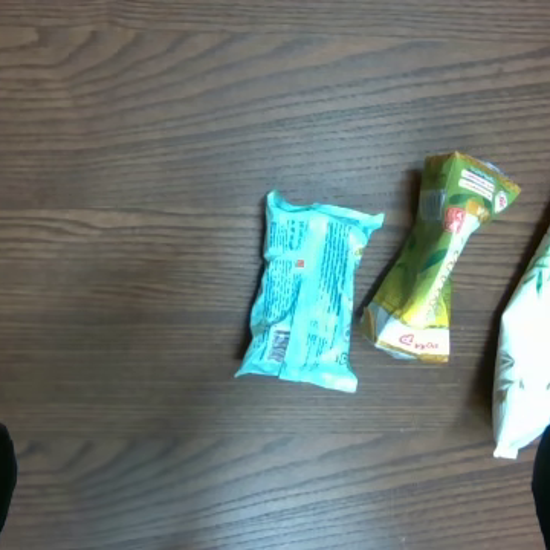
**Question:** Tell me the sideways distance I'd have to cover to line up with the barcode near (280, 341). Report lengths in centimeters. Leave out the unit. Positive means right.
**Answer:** 1.0

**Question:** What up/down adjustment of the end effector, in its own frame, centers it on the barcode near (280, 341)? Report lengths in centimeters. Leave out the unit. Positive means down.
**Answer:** 11.2

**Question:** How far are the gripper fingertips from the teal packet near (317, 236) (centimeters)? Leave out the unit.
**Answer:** 24.2

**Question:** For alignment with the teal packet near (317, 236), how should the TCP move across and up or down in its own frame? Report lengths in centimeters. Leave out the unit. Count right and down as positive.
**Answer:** (3.4, 4.8)

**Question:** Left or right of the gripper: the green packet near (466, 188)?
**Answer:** right

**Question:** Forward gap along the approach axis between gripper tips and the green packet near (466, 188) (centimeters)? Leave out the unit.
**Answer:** 21.8

